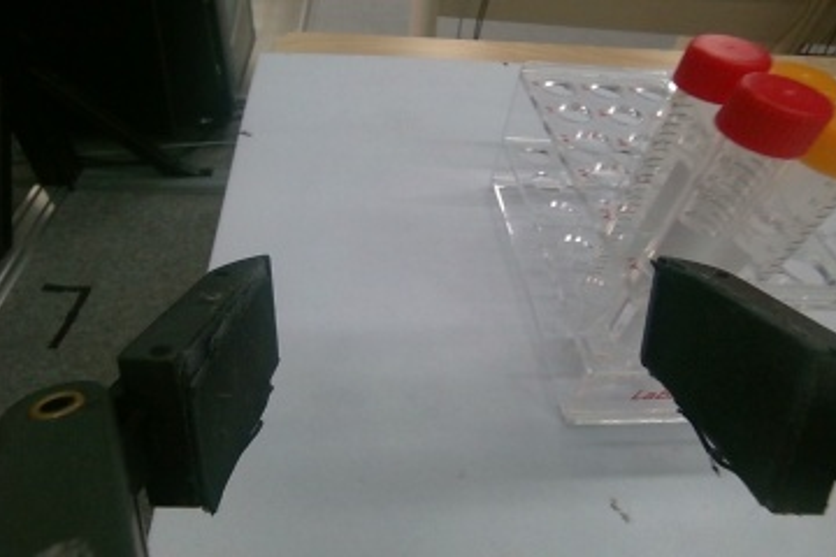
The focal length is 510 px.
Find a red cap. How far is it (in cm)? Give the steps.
Position in the image: (774, 114)
Edges: (731, 94), (816, 137)
Apparent span = √((816 - 731)² + (137 - 94)²) = 95 px
Physical span ≈ 2.2 cm
Distance = focal length × physical span / apparent span = 510 × 2.2 / 95 = 11.8 cm
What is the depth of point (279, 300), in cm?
22.5
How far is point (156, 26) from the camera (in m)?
1.128
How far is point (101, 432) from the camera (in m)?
0.056
